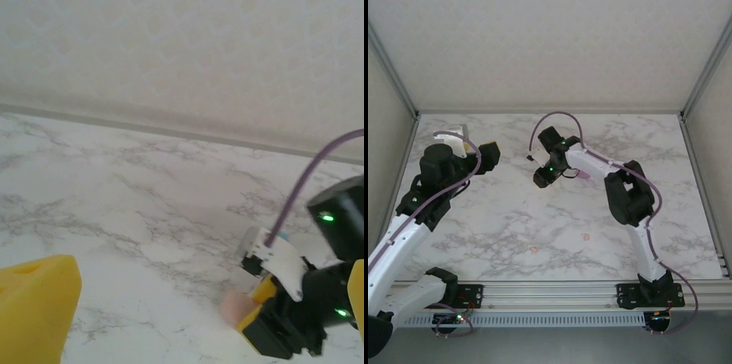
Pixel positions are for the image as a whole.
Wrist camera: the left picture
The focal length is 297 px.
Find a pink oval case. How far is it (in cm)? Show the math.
Pixel: (236, 307)
Edge pixels: (223, 318), (248, 294)
Span in pixels = √((248 - 223)² + (318 - 294)²) = 35 px
Actual span ≈ 4.4 cm
Depth = focal length × actual span / span in pixels = 297 × 4.4 / 35 = 37.3 cm
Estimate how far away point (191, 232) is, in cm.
46.5
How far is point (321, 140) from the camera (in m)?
0.73
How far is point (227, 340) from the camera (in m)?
0.38
